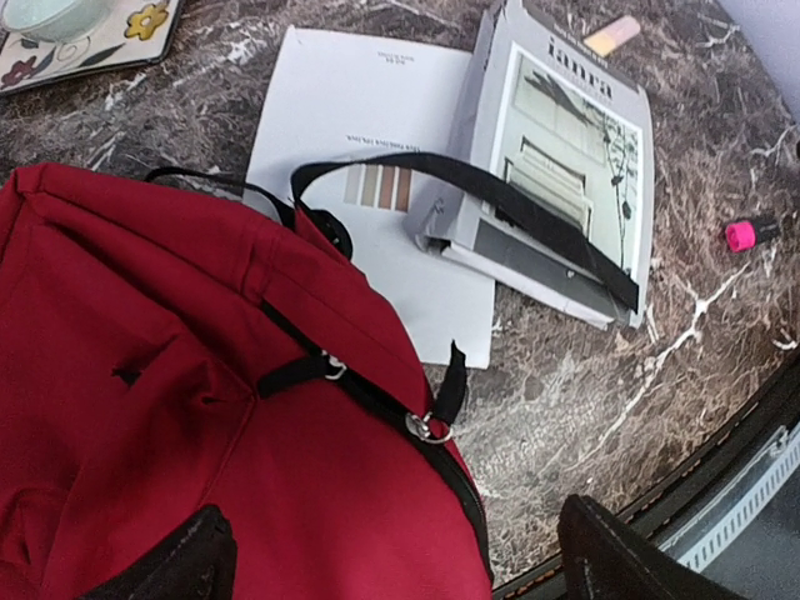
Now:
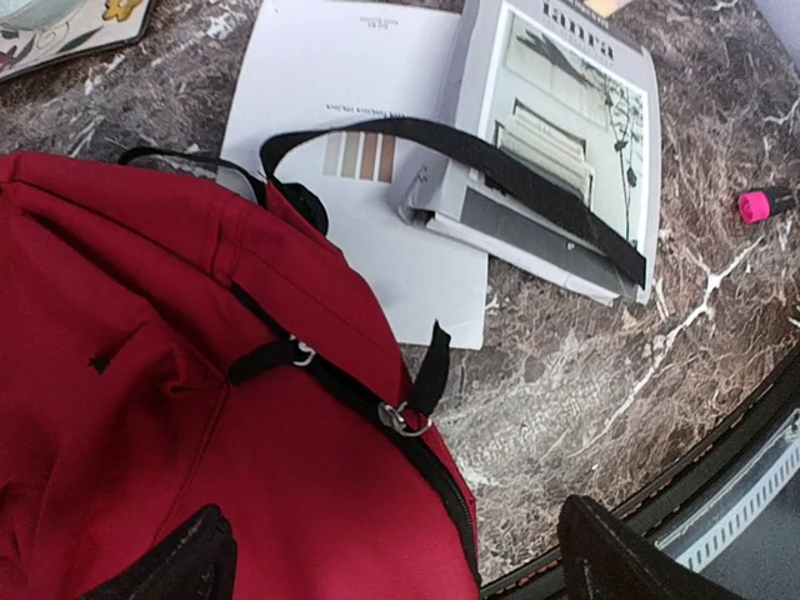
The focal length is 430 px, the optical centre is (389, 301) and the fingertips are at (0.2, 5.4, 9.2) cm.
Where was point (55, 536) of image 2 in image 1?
[74, 538]
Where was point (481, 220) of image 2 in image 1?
[492, 250]
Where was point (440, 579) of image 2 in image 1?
[456, 573]
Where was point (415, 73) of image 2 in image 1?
[430, 108]
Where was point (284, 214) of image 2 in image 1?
[311, 238]
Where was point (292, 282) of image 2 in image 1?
[324, 302]
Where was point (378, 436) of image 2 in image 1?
[403, 444]
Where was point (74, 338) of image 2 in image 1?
[98, 348]
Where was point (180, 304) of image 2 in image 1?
[210, 319]
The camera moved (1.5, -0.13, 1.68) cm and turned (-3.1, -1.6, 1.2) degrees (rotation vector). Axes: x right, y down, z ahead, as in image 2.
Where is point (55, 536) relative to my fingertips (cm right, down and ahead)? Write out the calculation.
Match in image 1: (74, 538)
Lens distortion: too large to triangulate
Depth ≈ 15.2 cm
Right of the camera ≈ -17.4 cm
Down from the camera ≈ 12.2 cm
Offset = (right, down, depth) − fingertips = (-17.4, 12.2, 15.2) − (0.2, 5.4, 9.2) = (-17.6, 6.8, 6.0) cm
Is that point where the fingertips would close? no
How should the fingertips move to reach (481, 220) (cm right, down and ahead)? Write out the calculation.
Match in image 1: (492, 250)
Lens distortion: small
With the camera's turn undone = (492, 250) rotated by (3.1, 1.6, -1.2) degrees = (504, 223)
Parallax in x = 504 − 481 = 23 px
Pixels from centre = 504 − 389 = 115 px
Depth = (focal length × move right − pixels from centre × move ahead) / parallax = (430 × 1.5 − 115 × 1.68) / 23 = (645 − 193.2) / 23 = 451.8 / 23 = 19.6 cm
Right of the camera ≈ 4.4 cm
Down from the camera ≈ -3.8 cm
Offset = (right, down, depth) − fingertips = (4.4, -3.8, 19.6) − (0.2, 5.4, 9.2) = (4.2, -9.2, 10.4) cm
Is that point where the fingertips would close? no
